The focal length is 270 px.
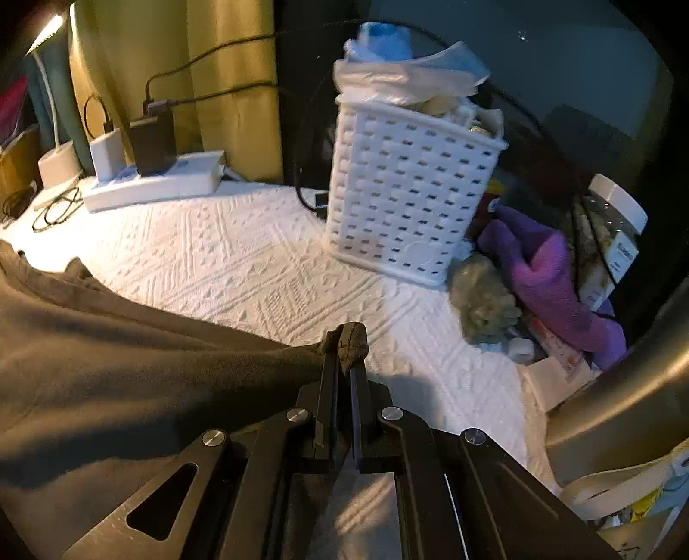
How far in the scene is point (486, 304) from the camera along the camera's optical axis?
148 mm

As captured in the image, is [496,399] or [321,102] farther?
[321,102]

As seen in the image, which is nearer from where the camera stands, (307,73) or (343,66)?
(343,66)

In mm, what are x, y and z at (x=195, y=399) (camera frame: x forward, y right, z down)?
(107, -71, 51)

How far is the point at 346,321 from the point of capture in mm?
161

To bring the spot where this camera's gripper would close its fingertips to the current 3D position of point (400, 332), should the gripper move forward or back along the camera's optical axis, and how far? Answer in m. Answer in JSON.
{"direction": "forward", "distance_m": 0.031}

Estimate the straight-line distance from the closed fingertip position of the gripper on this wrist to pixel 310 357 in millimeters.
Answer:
19

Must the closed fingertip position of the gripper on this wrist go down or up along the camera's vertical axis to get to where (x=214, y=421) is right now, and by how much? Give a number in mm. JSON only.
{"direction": "down", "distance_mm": 25}

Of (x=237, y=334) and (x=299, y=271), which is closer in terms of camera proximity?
(x=237, y=334)

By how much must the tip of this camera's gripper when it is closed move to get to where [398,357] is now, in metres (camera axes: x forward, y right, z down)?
(0.019, 0.031, 0.000)

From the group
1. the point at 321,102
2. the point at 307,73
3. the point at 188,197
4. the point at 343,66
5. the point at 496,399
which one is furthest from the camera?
the point at 188,197

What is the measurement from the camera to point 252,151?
233 mm

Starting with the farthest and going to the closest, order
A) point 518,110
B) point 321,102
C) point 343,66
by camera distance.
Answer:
point 518,110 → point 321,102 → point 343,66

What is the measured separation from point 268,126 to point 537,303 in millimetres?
265

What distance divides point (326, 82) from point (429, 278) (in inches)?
7.10

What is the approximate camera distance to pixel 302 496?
3.68 inches

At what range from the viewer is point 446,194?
0.137 m

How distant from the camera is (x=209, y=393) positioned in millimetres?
111

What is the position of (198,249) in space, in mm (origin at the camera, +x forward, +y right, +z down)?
(185, -113, -36)

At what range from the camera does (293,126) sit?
208 mm

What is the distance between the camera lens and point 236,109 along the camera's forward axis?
0.193 metres

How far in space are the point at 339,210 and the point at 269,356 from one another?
10.1cm

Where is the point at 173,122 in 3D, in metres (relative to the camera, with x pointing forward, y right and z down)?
(0.205, -0.189, -0.193)

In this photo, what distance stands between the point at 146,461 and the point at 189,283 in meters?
0.121

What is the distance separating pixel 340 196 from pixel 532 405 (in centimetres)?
18.7

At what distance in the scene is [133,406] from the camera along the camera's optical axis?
9.3cm

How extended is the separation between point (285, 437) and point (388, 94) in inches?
5.98
